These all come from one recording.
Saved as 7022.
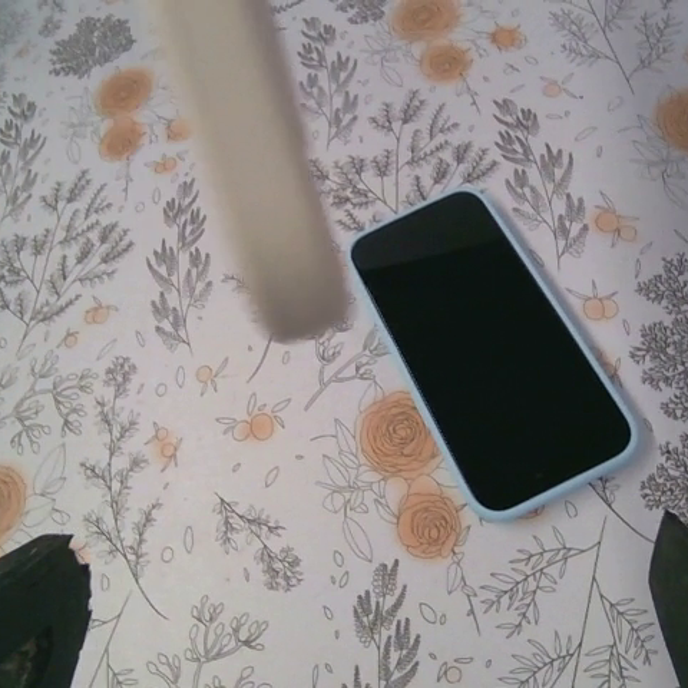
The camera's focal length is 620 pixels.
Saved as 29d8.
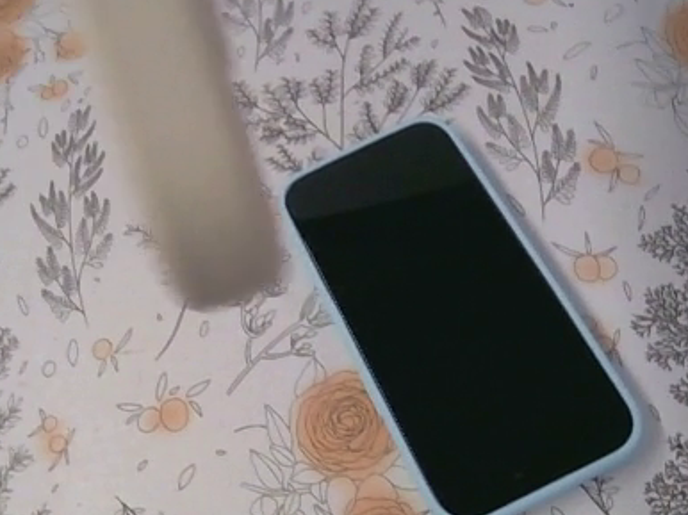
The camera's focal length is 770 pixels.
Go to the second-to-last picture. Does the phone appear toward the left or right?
Right
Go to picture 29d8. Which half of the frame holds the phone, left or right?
Right
